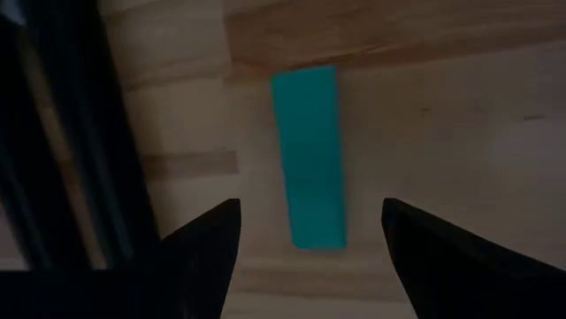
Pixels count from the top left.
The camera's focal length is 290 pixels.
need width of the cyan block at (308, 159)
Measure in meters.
Around 0.027 m.
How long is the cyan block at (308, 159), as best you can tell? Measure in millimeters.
Around 82 mm.
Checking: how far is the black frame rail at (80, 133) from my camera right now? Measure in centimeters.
Around 14.3 cm.
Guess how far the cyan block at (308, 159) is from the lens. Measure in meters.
Around 0.128 m.
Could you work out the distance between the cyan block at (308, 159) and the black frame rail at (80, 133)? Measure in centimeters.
Around 11.5 cm.
